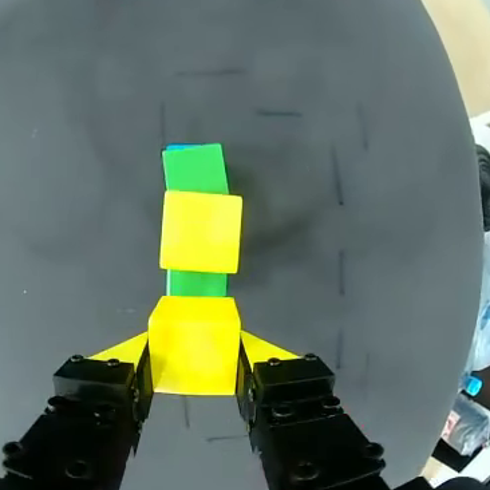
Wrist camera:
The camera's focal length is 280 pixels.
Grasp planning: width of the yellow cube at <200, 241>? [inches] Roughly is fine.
around 1 inch
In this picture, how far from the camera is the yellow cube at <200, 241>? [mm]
around 108 millimetres
